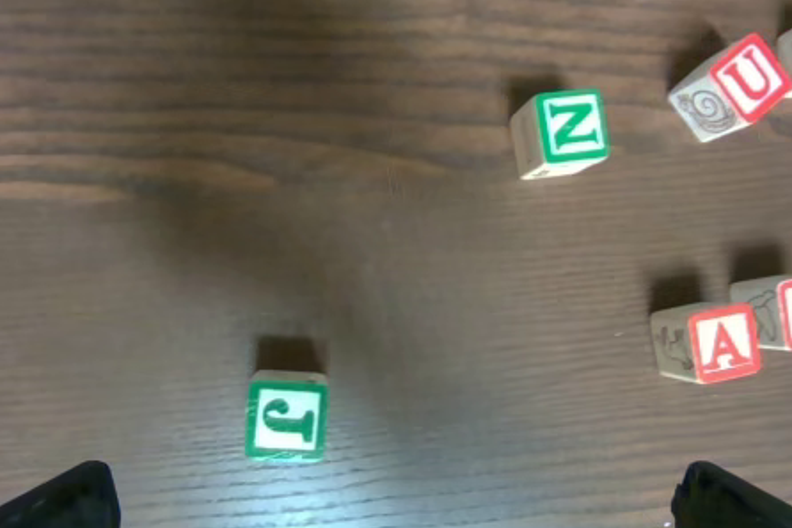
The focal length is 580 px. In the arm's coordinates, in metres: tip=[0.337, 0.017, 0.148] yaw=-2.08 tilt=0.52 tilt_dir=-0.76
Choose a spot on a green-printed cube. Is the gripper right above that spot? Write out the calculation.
Green-printed cube: pixel (286, 425)
Going straight down, the gripper lands at: (336, 388)
Offset right in the image ≈ -0.020 m
Offset up in the image ≈ -0.010 m
Image right, in the arm's axes = (cos(yaw), sin(yaw)) = (cos(-2.08), sin(-2.08)) = (-0.487, -0.873)
Image up, in the arm's axes = (-sin(yaw), cos(yaw)) = (0.873, -0.487)
Move = offset right * image right + offset up * image up = -0.020 * (-0.487, -0.873) + (-0.010) * (0.873, -0.487) = (0.001, 0.022) m
Goal = tip + move = (0.337, 0.017) + (0.001, 0.022) = (0.338, 0.039) m
Distance to move = sqrt(0.001^2 + 0.022^2) = 0.022 m
Lined up (within 0.02 m)? 0.022 >= 0.02, so no
